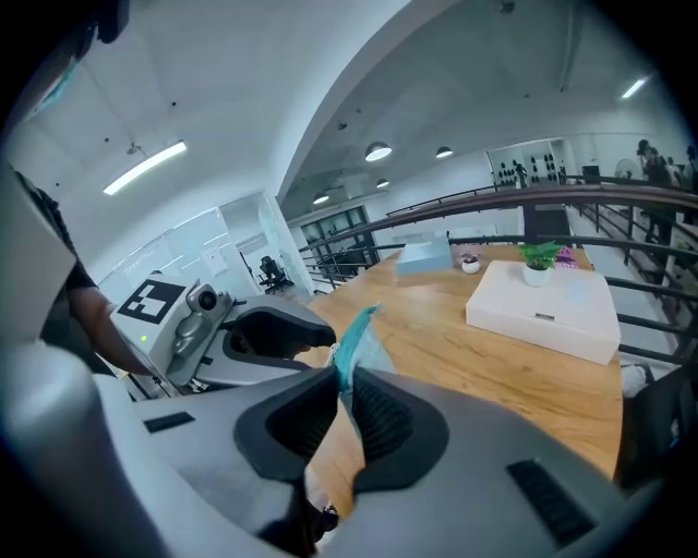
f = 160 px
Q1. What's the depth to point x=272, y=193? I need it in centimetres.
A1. roughly 270.9 cm

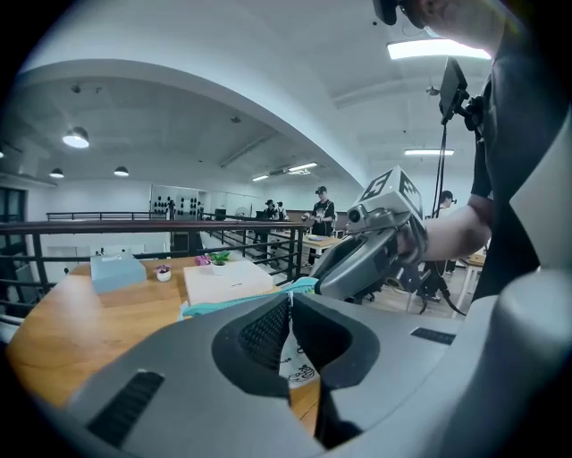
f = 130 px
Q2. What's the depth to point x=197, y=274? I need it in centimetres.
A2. roughly 45.8 cm

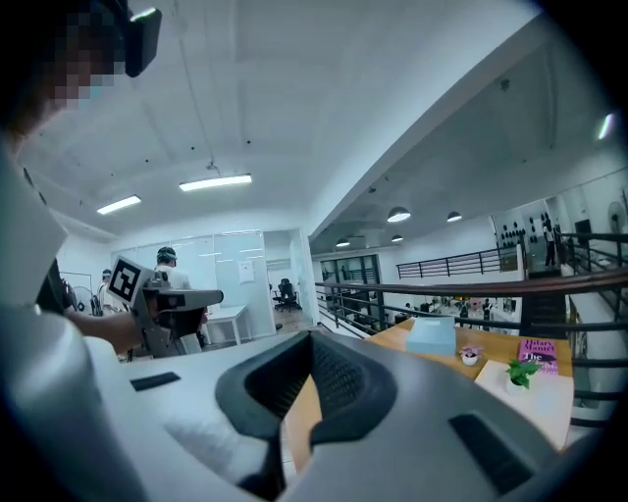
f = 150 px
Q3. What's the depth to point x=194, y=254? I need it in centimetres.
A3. roughly 273.9 cm

